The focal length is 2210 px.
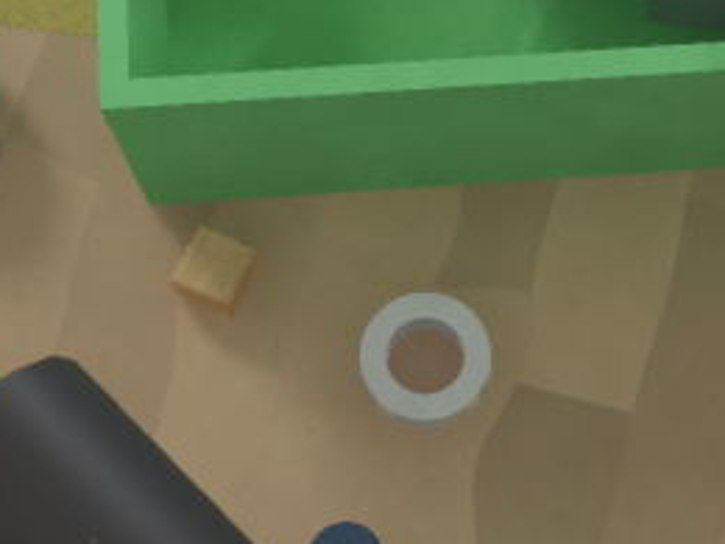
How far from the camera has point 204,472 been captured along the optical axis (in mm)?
907

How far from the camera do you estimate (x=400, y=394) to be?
0.892m

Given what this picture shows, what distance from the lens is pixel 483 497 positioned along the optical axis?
89.8 cm

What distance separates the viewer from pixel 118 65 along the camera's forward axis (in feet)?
2.714

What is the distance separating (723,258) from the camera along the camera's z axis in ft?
3.014

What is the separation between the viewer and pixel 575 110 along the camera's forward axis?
0.849 m

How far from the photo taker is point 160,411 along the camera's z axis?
91.5 cm

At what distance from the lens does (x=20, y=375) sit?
1.498 feet
